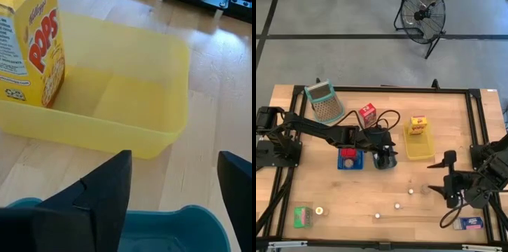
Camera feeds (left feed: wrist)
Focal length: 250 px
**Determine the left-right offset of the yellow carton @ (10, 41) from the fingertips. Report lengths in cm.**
left: 11.0

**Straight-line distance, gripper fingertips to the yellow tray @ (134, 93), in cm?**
19.8

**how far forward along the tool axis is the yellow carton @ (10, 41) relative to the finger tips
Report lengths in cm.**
8.2

